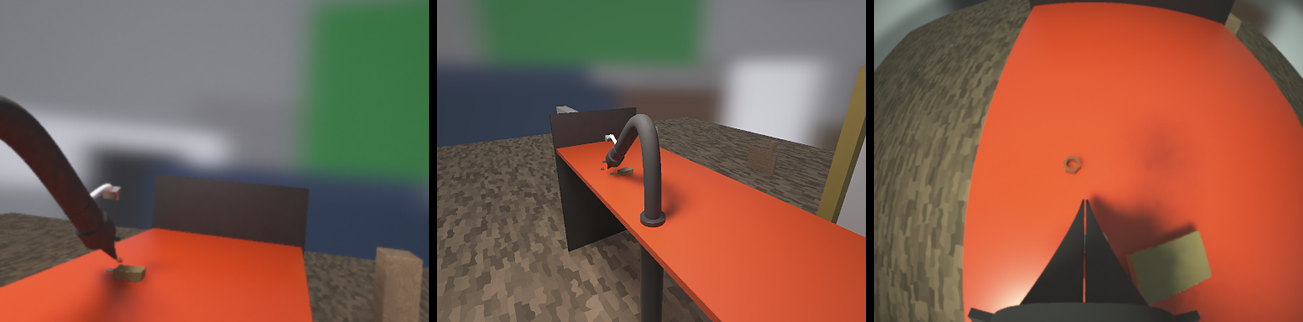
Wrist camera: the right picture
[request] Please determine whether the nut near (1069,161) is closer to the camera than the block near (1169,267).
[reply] No.
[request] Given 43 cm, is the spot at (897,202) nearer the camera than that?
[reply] No.
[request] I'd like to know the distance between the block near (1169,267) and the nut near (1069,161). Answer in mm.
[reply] 133
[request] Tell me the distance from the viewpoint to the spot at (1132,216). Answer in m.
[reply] 0.173
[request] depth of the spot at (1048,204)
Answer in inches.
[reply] 7.0
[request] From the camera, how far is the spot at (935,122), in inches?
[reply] 50.8
